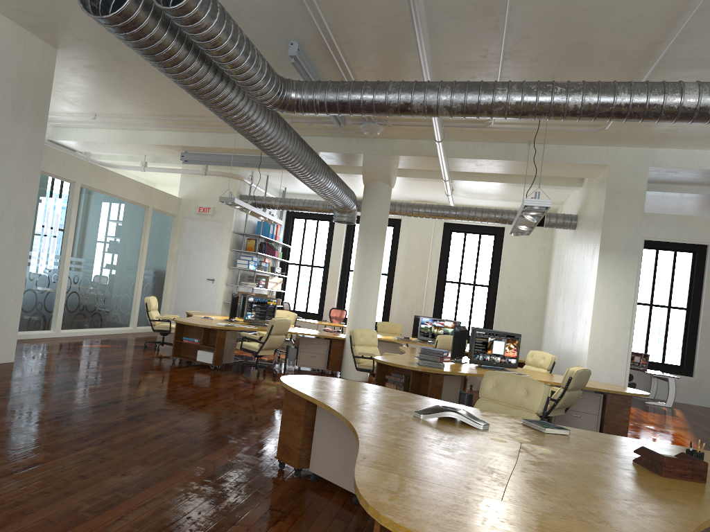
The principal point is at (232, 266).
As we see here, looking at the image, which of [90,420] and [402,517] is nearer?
[402,517]

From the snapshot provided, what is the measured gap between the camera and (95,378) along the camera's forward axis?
8.13 m

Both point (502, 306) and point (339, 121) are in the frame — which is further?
point (502, 306)

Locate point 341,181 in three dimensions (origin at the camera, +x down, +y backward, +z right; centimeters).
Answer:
(-163, -1179, 210)

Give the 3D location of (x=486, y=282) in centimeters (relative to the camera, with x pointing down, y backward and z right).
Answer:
(66, -2406, 995)

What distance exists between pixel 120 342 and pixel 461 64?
8123mm

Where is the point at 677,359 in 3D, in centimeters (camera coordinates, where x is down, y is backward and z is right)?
(347, -2270, 1643)

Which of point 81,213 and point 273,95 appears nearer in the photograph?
point 273,95

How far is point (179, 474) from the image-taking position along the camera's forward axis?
15.4 feet

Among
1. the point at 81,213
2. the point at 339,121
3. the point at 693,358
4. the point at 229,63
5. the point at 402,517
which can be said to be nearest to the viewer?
the point at 402,517

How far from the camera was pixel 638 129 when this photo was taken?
883 cm

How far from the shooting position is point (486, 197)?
1540 centimetres

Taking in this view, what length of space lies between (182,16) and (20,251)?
498 cm

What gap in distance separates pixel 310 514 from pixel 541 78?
6066 mm

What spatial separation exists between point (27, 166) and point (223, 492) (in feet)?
18.6

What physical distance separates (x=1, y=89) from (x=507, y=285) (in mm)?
13820

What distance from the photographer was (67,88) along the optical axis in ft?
34.7

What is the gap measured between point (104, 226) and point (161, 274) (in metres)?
3.02

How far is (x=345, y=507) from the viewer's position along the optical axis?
4.42 metres

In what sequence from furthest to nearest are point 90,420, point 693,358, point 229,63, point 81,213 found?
point 693,358, point 81,213, point 90,420, point 229,63

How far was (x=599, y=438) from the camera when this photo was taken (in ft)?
14.3

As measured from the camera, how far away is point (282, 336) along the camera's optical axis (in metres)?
10.4

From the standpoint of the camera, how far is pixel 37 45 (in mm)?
8299
